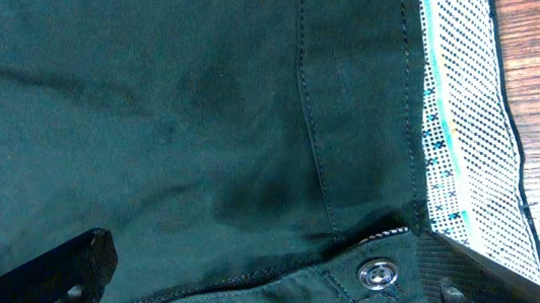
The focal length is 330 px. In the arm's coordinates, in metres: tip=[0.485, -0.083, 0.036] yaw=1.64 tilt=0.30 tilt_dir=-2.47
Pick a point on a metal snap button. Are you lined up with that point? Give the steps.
Metal snap button: at (379, 272)
Where the gripper would land: (284, 189)
Gap right in the image ≈ 0.039 m
Gap up in the image ≈ -0.031 m
Image right, in the arm's axes = (cos(yaw), sin(yaw)) = (cos(1.64), sin(1.64)) = (-0.069, 0.998)
Image up, in the arm's axes = (-sin(yaw), cos(yaw)) = (-0.998, -0.069)
Move = gap right × image right + gap up × image up = 0.039 × (-0.069, 0.998) + (-0.031) × (-0.998, -0.069) = (0.028, 0.041) m
New position = tip + move = (0.485, -0.083) + (0.028, 0.041) = (0.513, -0.042) m
Distance to move = √(0.028² + 0.041²) = 0.050 m
Lined up (within 0.02 m)? 0.050 ≥ 0.02, so no
